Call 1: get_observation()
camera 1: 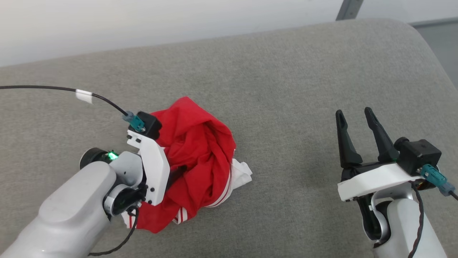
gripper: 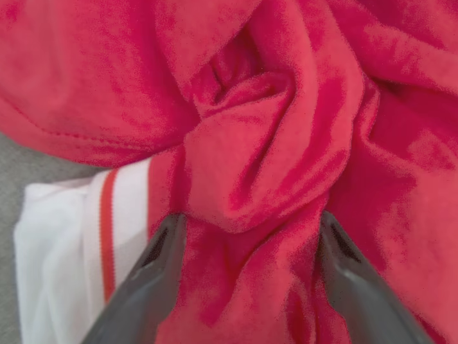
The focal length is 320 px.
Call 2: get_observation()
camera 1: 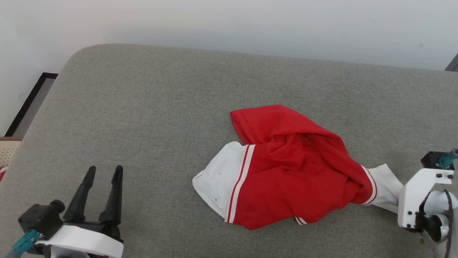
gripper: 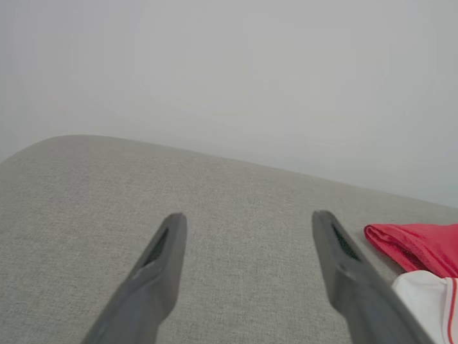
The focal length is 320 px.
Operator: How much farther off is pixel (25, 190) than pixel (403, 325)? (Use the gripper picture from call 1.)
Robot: Estimated 6.5 cm.
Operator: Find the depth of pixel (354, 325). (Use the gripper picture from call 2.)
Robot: Around 7.0 cm.
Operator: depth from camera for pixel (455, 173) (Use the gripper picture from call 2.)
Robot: Roughly 65.7 cm from the viewpoint.
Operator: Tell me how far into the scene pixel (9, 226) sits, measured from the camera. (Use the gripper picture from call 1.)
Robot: 12.2 cm from the camera.
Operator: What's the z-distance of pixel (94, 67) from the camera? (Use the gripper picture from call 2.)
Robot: It's about 58.9 cm away.
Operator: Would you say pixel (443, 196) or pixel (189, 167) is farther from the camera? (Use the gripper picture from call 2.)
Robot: That would be pixel (443, 196).
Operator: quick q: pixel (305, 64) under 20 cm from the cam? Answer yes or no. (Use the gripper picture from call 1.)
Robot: Yes
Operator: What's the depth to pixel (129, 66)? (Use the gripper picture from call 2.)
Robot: 58.5 cm, roughly.
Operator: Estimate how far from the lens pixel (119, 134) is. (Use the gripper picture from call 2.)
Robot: The camera is 65.0 cm from pixel (119, 134).
